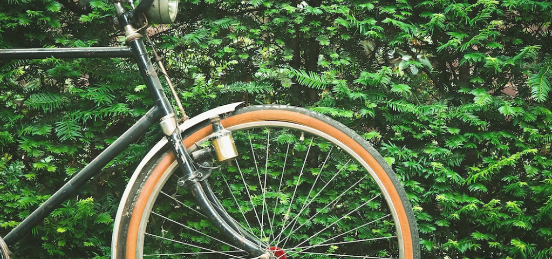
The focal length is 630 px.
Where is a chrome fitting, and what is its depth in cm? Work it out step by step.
Position in the image: (222, 141)
Edge pixels: (213, 117), (229, 159)
Apparent size = sqrt((229 - 213)**2 + (159 - 117)**2) = 45 px
Real size ~ 10.6 cm
Distance from the camera = focal length * real size / apparent size = 630 * 10.6 / 45 = 148.4 cm
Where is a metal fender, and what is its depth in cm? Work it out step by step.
Position in the image: (152, 156)
Edge pixels: (111, 254), (239, 101)
Apparent size = sqrt((239 - 111)**2 + (254 - 101)**2) = 199 px
Real size ~ 48.0 cm
Distance from the camera = focal length * real size / apparent size = 630 * 48.0 / 199 = 152.0 cm
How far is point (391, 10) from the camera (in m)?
1.749
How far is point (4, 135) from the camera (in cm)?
177.4
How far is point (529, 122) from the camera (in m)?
1.764
